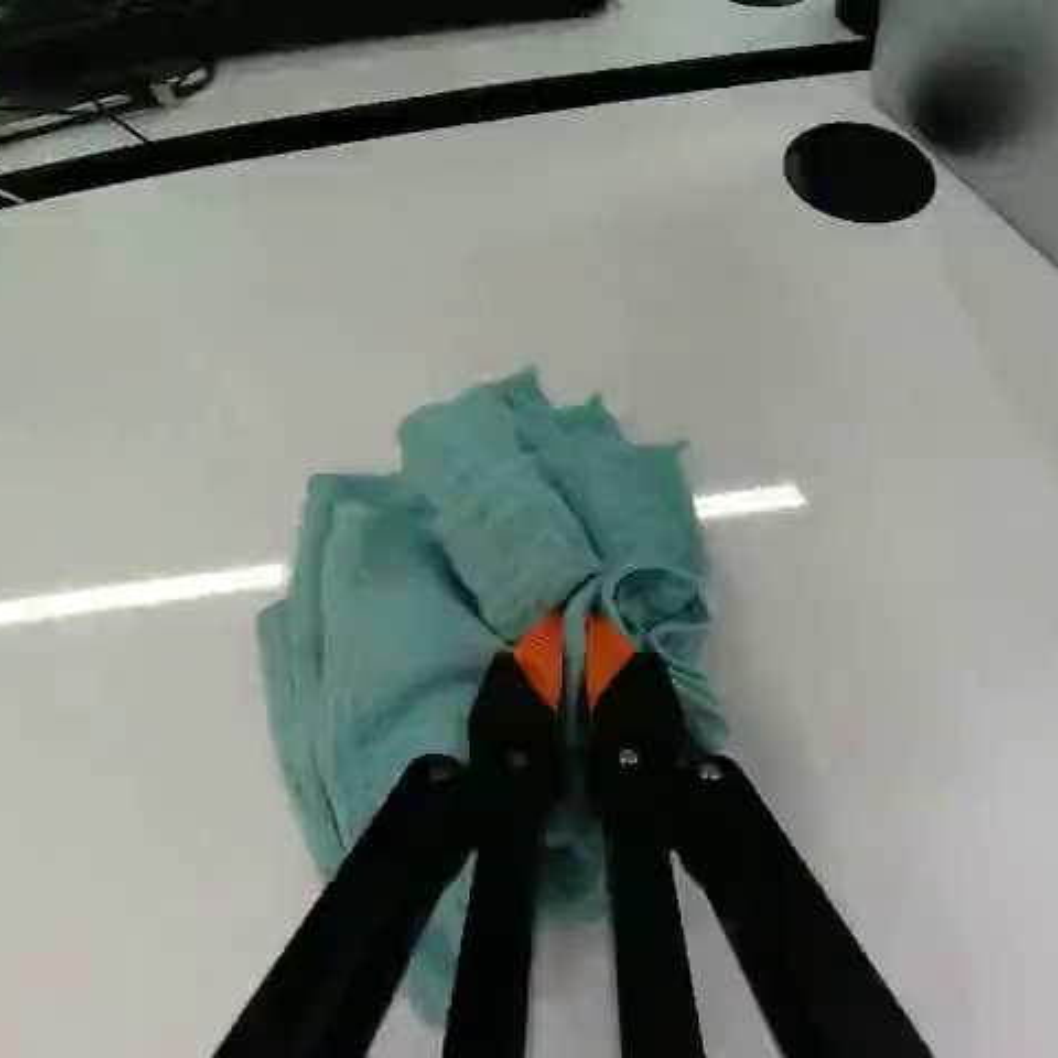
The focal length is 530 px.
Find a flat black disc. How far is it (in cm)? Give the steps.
Pixel: (858, 168)
Opposite edges: (782, 164), (936, 181)
Size in pixels = sqrt((936 - 782)^2 + (181 - 164)^2) = 155 px
Actual size ≈ 9.2 cm
Distance = focal length * actual size / size in pixels = 530 * 9.2 / 155 = 31.5 cm
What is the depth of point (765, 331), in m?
0.28
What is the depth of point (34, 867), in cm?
18.9
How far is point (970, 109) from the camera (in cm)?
28.0
